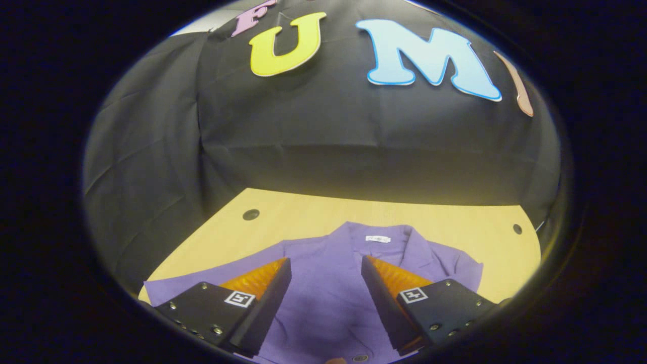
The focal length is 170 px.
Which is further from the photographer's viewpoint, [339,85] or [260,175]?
[260,175]

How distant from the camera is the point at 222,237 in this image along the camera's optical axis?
0.349m

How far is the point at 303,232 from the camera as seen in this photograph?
0.365 m

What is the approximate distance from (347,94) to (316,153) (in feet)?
0.648

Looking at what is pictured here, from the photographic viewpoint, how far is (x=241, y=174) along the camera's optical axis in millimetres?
595

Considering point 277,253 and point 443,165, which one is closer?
point 277,253

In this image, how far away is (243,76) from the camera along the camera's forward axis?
388 millimetres

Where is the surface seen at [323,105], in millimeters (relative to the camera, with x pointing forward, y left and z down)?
(365, 3, -232)

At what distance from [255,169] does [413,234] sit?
0.546 m

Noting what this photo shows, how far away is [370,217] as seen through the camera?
39.7 centimetres

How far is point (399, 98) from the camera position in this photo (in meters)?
0.291

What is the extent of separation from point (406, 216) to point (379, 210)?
0.256ft

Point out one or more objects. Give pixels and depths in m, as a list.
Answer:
- wooden table [455, 222]: 0.313 m
- purple collared shirt [328, 298]: 0.195 m
- collar [376, 238]: 0.316 m

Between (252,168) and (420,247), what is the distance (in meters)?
0.586

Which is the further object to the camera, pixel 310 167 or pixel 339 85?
pixel 310 167

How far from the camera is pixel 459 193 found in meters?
0.350

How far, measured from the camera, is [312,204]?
18.39 inches

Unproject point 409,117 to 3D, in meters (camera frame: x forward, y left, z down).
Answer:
(0.305, -0.195, -0.180)
